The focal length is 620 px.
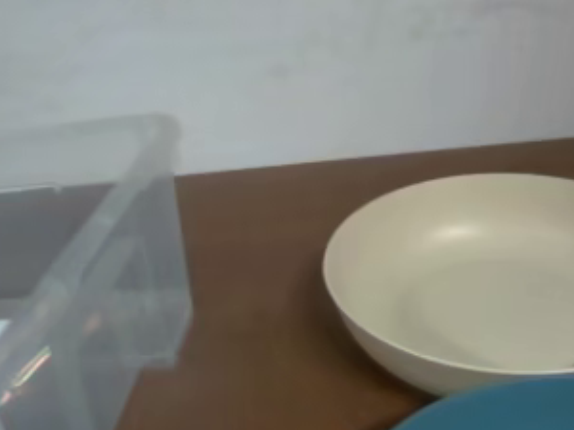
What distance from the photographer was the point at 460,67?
57.6cm

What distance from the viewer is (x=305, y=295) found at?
0.43 meters

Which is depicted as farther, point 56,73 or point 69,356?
point 56,73

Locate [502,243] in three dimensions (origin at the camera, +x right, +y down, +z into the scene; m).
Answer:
(0.147, 0.020, 0.433)

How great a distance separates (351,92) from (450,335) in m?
0.30

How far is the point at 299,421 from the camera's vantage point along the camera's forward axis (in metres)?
0.33

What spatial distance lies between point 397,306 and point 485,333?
0.06 metres

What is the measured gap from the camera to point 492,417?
0.889 feet

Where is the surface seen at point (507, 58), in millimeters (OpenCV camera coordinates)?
(200, -143, 569)

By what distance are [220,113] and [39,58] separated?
191 millimetres

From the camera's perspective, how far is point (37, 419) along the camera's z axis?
9.15 inches

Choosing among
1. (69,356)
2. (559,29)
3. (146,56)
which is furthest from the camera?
(146,56)

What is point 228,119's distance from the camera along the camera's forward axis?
0.62 metres

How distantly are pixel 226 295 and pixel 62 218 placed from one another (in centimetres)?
12.6

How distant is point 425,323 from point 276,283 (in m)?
0.11

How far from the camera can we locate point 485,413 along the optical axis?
10.64 inches

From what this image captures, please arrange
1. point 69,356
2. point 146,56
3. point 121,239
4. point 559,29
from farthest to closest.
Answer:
point 146,56
point 559,29
point 121,239
point 69,356

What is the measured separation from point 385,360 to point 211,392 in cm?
10.5

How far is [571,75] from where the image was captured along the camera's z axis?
1.873 ft

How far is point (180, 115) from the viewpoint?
2.045 feet

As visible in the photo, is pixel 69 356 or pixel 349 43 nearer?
pixel 69 356

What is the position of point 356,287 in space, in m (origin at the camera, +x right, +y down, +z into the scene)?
(0.043, 0.045, 0.386)

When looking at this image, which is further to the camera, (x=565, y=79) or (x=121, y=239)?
(x=565, y=79)
